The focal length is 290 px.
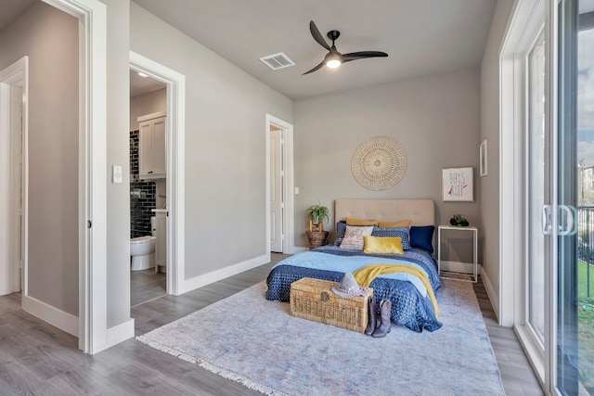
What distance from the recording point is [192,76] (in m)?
3.45

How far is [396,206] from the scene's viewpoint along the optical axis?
4.52 m

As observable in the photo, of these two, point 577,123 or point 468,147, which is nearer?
point 577,123

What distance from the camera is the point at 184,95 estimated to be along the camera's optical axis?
131 inches

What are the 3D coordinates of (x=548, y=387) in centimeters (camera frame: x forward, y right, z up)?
(156, 135, -101)

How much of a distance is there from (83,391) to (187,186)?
7.00 feet

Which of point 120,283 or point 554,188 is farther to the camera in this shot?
point 120,283

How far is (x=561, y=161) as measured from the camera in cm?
150

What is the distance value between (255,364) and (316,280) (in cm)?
102

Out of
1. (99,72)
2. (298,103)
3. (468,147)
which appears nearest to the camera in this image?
(99,72)

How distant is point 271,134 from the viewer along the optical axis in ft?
18.6

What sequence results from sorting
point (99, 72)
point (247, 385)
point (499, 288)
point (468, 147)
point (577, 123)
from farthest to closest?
point (468, 147) > point (499, 288) > point (99, 72) > point (247, 385) > point (577, 123)

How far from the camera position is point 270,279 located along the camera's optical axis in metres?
3.07

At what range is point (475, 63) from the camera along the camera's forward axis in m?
4.03

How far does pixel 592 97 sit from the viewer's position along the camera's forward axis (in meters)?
1.24

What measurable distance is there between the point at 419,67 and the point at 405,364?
385 cm

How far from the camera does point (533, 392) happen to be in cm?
161

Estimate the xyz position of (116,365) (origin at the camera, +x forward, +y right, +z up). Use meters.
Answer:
(1.90, -1.17, -1.09)

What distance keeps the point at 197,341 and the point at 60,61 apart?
2.55 meters

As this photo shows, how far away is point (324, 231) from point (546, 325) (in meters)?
3.54

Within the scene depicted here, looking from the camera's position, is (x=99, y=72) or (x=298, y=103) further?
(x=298, y=103)

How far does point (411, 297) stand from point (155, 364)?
1948 mm

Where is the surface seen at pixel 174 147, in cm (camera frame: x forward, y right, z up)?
(329, -138, 56)
